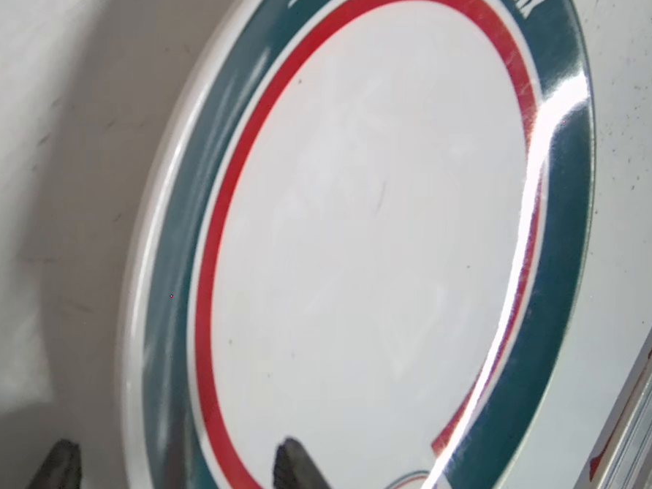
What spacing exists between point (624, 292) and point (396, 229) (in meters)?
0.224

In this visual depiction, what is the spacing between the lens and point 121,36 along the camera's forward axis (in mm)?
79

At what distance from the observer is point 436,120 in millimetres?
152

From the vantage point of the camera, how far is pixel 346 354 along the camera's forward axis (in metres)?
0.148

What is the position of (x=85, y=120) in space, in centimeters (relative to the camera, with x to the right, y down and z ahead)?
(-4.1, -2.0, 7.8)

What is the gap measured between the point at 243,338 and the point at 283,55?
59 millimetres

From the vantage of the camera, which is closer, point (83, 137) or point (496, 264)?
point (83, 137)

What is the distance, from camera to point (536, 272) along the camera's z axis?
0.205m

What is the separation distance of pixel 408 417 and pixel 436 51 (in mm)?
106

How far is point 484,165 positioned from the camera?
179mm

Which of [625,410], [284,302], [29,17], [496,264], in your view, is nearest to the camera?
[29,17]

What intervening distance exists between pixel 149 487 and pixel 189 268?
3.6 centimetres

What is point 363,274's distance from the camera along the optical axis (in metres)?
0.145

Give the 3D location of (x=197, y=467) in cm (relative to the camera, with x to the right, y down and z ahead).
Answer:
(-2.8, 4.4, 10.7)

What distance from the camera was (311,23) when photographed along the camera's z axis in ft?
0.325

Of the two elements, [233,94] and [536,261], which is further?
[536,261]

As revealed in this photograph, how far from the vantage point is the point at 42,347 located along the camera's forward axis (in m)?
0.083

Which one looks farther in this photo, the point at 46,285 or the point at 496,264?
the point at 496,264

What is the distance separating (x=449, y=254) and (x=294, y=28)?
10.1 cm

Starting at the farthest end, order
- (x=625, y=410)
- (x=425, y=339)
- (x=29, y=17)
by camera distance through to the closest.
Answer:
(x=625, y=410), (x=425, y=339), (x=29, y=17)

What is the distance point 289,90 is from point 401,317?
0.273 feet

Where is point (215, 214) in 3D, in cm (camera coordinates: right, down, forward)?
(-2.2, -0.6, 9.7)

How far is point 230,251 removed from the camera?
0.346ft
